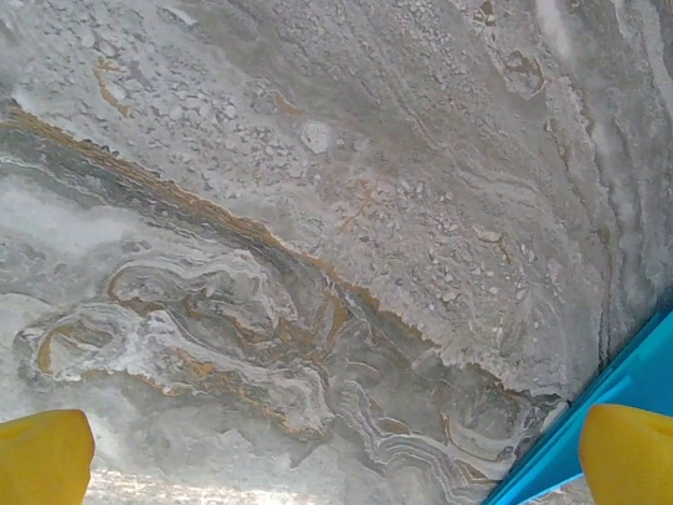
The spot at 554,155 vs the spot at 211,258, which is nearer the lens? Tell me briefly.

I'd say the spot at 211,258.

What depth does the camera see the spot at 330,24 at (mm)? Roughly is fine. Tell me briefly.

Close to 158 mm.

I want to know how far the spot at 211,258 is from the spot at 569,153. I need it in mm. Roughly is fine. Tell me briefly.

It comes to 158 mm.

Which object lies further away from the lens, the spot at 309,256 or the spot at 616,91? Tell me briefly.

That's the spot at 616,91.

